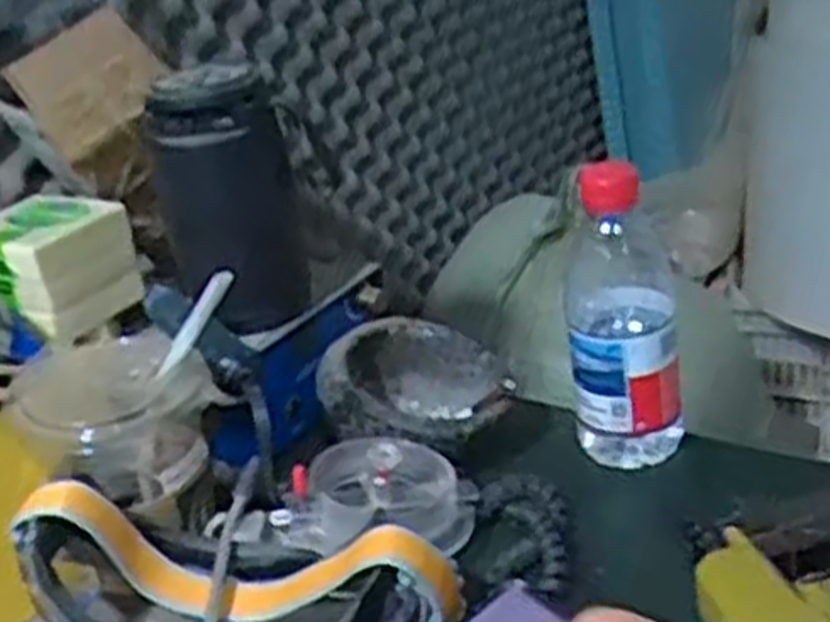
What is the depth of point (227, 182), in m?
0.628
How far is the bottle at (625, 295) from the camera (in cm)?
65.0
